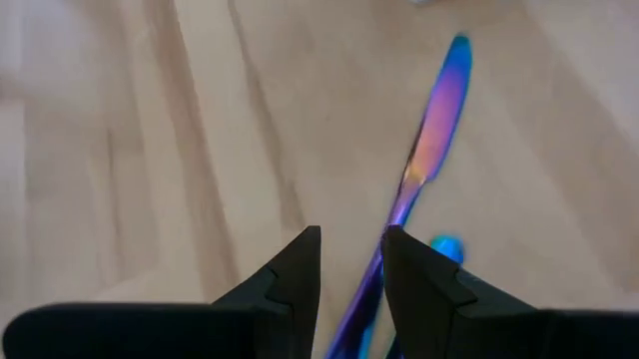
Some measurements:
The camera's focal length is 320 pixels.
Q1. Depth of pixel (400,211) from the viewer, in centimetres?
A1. 18.8 centimetres

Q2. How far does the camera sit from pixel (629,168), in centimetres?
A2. 17.6 centimetres

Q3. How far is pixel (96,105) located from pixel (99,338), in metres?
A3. 0.272 metres

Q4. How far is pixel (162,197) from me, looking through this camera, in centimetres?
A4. 21.6 centimetres

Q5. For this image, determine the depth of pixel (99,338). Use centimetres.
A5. 3.5 centimetres

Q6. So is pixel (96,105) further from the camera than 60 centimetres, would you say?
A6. no

